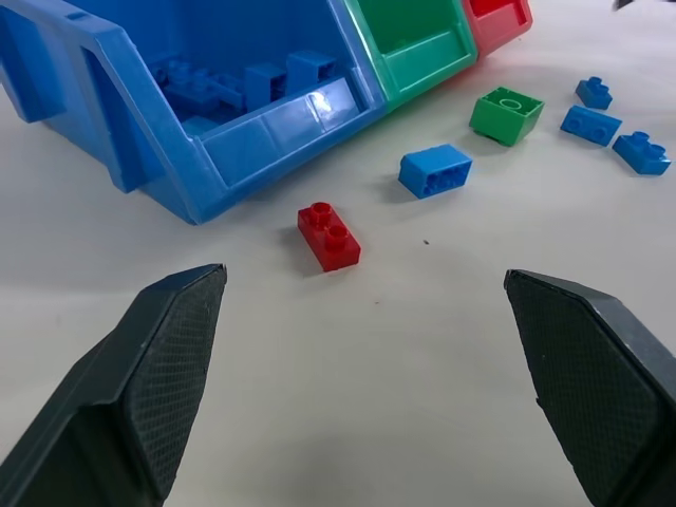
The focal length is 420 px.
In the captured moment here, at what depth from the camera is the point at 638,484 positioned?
0.200ft

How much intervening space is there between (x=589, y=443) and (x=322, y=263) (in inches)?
4.49

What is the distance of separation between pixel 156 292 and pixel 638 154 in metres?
0.279

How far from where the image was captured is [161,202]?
0.615 ft

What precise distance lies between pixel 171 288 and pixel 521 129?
0.232 metres

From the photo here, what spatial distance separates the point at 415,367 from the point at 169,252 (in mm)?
106

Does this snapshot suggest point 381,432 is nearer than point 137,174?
Yes

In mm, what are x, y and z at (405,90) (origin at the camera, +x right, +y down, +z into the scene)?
(37, -91, 227)

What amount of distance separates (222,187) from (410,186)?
102mm

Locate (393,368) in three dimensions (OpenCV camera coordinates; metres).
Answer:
(0.019, 0.037, 0.137)

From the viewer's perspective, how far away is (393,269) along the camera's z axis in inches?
6.77

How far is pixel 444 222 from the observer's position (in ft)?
0.648

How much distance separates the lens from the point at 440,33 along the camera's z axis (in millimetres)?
263

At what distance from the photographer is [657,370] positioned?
0.198ft

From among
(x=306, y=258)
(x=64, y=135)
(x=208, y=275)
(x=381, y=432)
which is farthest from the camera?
(x=64, y=135)

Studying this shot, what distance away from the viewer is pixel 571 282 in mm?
85

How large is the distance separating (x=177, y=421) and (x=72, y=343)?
0.285 feet

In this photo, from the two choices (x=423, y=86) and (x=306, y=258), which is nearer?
(x=306, y=258)

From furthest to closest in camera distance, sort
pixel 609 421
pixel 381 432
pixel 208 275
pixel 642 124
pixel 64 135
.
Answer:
pixel 642 124
pixel 64 135
pixel 381 432
pixel 208 275
pixel 609 421

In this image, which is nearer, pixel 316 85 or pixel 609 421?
pixel 609 421

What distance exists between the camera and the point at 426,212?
0.202 meters

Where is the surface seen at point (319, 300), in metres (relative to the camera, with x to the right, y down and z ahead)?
(-0.007, 0.017, 0.158)

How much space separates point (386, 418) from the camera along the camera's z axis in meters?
0.123
